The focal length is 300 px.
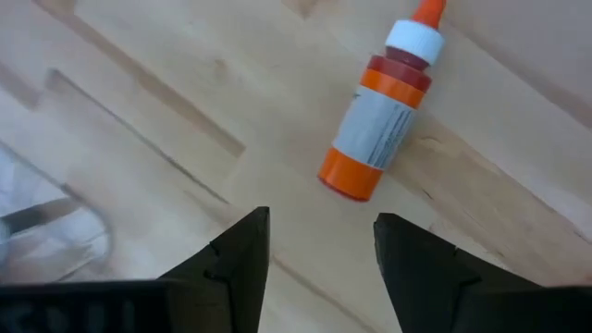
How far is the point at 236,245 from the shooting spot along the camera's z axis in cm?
7.3

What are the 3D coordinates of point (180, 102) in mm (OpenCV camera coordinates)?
(-83, -47, 210)

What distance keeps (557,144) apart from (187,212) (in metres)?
0.246

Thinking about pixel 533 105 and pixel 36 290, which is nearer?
pixel 36 290

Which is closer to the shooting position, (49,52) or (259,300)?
(259,300)

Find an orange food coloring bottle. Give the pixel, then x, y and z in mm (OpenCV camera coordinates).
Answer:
[379, 120], at (42, -25, 155)

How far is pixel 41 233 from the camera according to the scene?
262mm

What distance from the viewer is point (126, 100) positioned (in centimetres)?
21.7

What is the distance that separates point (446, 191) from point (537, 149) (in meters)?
0.055

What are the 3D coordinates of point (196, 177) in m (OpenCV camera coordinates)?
(-0.075, 0.006, 0.220)

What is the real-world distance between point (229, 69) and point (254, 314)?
160mm

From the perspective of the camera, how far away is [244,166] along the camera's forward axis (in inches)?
8.32

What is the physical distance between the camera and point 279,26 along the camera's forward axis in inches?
7.33

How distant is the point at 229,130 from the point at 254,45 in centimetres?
5.8

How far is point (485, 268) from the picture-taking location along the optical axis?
2.54 inches

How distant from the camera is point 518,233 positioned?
0.185m

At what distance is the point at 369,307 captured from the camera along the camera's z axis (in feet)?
0.710
